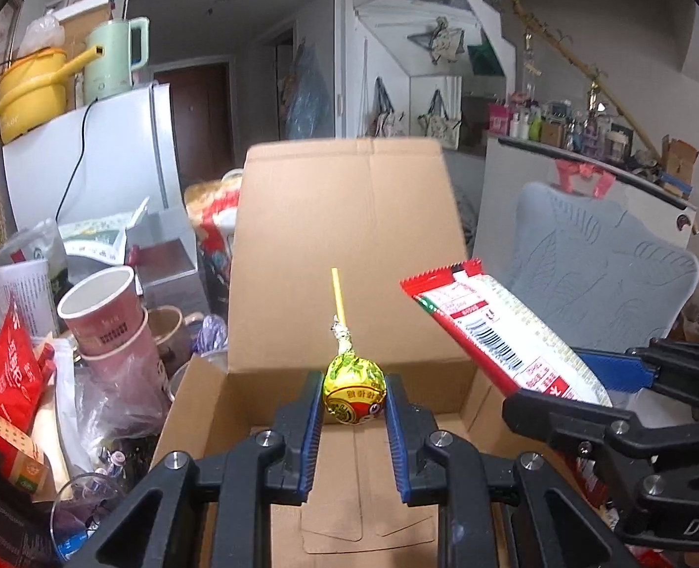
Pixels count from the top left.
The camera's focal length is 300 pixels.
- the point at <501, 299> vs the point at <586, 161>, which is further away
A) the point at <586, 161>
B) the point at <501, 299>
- A)
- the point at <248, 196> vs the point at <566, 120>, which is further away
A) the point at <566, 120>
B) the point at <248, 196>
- A)
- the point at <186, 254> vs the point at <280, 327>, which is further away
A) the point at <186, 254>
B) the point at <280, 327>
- A)
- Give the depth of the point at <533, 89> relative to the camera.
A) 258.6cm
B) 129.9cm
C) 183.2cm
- B)
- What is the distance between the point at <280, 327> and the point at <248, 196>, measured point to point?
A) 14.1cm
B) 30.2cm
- A)
